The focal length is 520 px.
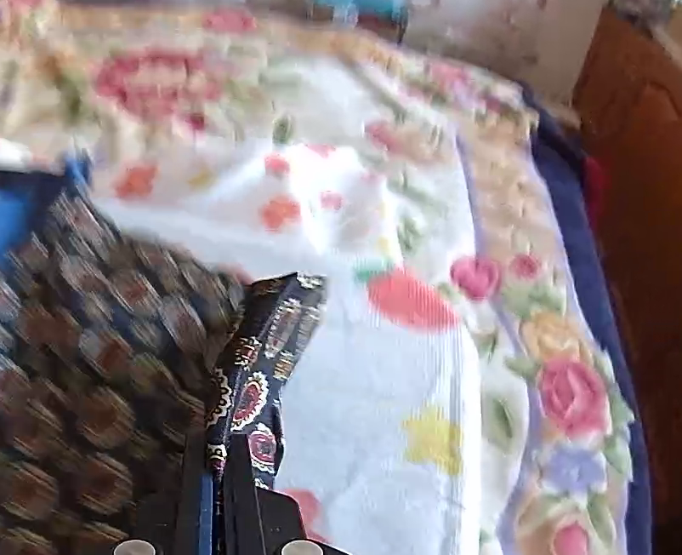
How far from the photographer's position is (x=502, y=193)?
0.805m

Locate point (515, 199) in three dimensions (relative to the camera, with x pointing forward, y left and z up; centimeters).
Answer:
(80.5, -28.4, 12.5)

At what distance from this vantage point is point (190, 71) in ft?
2.853

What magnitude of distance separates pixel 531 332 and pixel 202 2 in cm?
163.7

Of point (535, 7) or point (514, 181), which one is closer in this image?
point (514, 181)

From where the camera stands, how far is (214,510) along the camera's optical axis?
3.39 inches

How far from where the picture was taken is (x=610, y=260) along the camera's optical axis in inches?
55.78

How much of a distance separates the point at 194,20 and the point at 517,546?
44.56 inches

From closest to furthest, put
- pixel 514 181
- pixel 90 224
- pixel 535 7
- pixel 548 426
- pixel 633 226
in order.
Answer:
pixel 90 224 → pixel 548 426 → pixel 514 181 → pixel 633 226 → pixel 535 7

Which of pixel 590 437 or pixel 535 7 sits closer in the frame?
pixel 590 437

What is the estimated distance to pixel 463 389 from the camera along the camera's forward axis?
161 millimetres

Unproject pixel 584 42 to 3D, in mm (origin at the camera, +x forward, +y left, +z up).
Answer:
(1636, -932, 844)

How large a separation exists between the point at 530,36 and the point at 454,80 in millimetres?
836

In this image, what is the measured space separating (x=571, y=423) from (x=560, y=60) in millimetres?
1610

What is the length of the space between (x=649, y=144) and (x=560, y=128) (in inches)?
19.55

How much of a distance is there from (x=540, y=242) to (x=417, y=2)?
4.061 ft

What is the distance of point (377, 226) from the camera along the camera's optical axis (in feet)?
2.064

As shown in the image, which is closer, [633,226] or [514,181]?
[514,181]

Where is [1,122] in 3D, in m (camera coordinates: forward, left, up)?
(0.653, 0.500, 0.252)

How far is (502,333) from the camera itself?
1.932ft

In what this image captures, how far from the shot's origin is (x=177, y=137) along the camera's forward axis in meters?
0.698

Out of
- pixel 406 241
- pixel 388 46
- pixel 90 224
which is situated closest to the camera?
pixel 90 224

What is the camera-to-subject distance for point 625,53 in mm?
1426
